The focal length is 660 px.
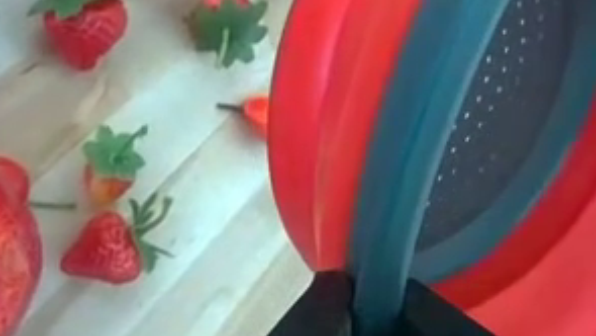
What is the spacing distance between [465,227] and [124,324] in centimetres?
20.3

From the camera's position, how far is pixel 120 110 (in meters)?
0.304

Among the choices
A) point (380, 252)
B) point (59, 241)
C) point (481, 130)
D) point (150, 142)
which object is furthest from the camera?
point (150, 142)

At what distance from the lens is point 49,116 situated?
280 millimetres

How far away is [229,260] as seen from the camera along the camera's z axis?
0.366 m

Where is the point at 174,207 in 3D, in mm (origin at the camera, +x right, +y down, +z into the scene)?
(-62, 20, 333)

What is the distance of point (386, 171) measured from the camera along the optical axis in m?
0.088

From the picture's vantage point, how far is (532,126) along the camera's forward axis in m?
0.181

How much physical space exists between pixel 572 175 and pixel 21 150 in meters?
0.212

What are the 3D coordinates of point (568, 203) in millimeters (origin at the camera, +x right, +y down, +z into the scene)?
(77, 10, 184)

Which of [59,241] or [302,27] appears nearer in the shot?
[302,27]

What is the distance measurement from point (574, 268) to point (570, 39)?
0.062m

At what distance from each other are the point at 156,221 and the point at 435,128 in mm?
259

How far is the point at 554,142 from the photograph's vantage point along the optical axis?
0.185m

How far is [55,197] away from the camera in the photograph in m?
0.285

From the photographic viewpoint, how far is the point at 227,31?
31.6 cm

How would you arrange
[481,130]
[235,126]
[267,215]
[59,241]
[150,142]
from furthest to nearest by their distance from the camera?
[267,215] → [235,126] → [150,142] → [59,241] → [481,130]

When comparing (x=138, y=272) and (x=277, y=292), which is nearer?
(x=138, y=272)

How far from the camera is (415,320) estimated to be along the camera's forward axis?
86 mm

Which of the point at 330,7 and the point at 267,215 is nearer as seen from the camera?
the point at 330,7

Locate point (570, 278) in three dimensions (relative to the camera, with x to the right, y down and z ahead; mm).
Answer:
(74, 30, 176)

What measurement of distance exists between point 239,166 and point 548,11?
22.2 cm
